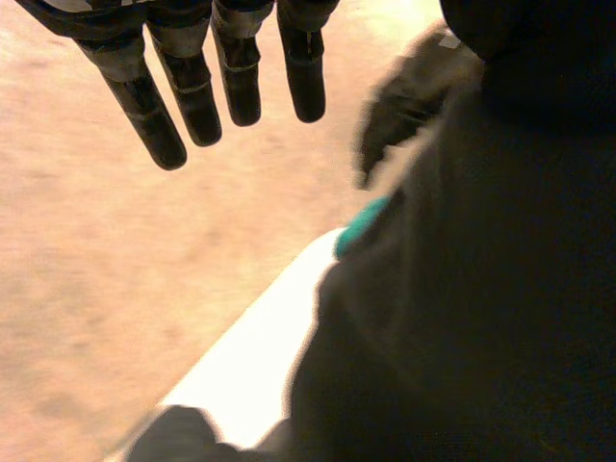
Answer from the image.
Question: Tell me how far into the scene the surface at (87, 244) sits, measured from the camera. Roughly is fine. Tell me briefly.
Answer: Looks like 0.60 m.

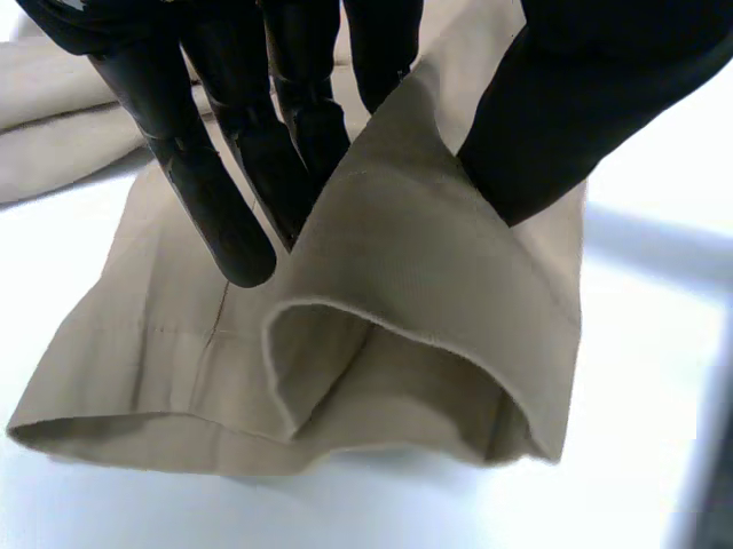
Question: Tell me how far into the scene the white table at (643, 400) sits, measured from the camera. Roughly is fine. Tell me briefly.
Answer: Looks like 0.20 m.

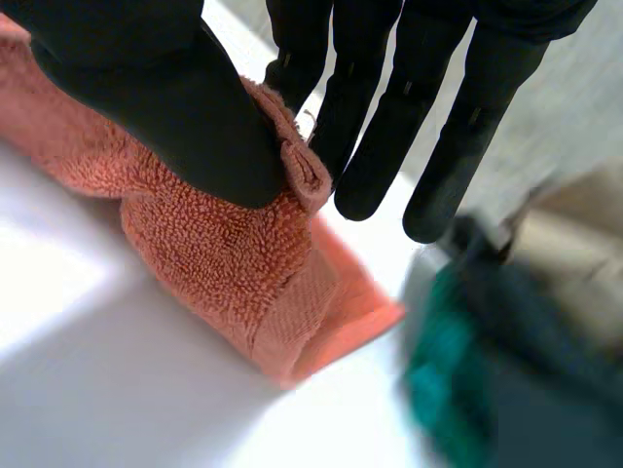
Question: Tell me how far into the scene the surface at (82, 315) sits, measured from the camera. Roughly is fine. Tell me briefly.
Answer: Looks like 0.17 m.

